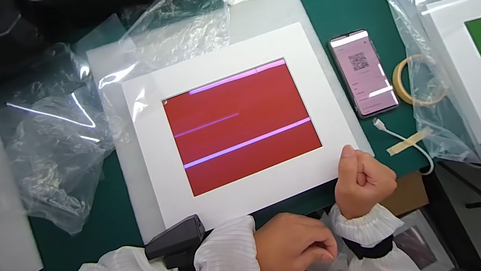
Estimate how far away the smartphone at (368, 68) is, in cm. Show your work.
Edges: (346, 33), (381, 113)
Physical size across the line of sight ≈ 14.3 cm
Size in pixels = √((381 - 346)² + (113 - 33)²) = 87 px
Focal length ≈ 220 px
Distance from the camera = focal length · physical size / size in pixels = 220 · 14.3 / 87 = 36.2 cm
